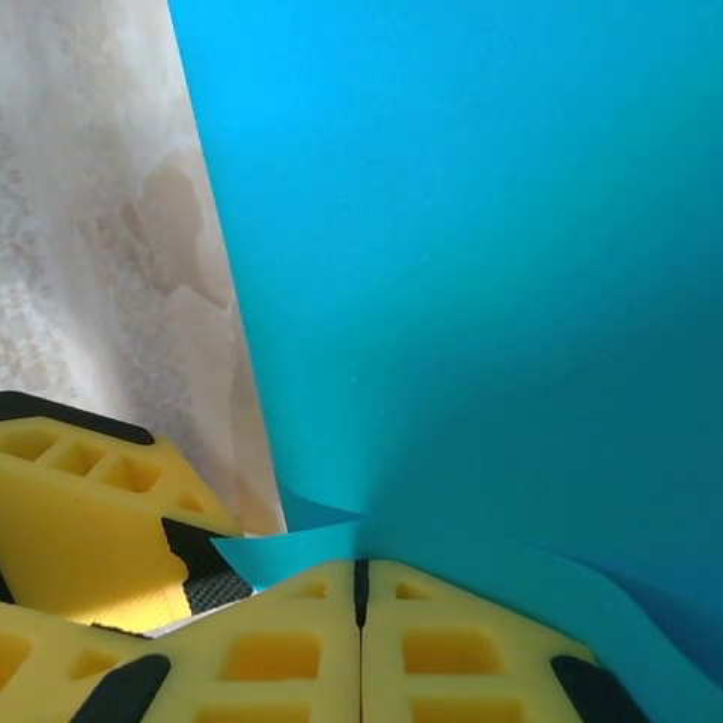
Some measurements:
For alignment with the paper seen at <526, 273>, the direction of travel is right.
